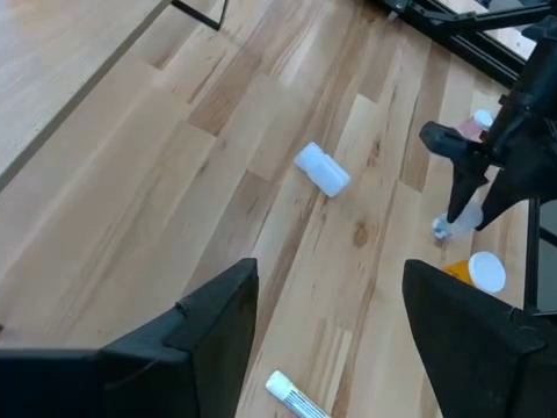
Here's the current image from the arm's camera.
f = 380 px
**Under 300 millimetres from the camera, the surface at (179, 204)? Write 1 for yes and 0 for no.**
0

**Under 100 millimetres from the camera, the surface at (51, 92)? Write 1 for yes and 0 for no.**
0

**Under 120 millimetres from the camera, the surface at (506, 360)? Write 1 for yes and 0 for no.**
1

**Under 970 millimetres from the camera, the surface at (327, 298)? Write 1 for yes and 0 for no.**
1

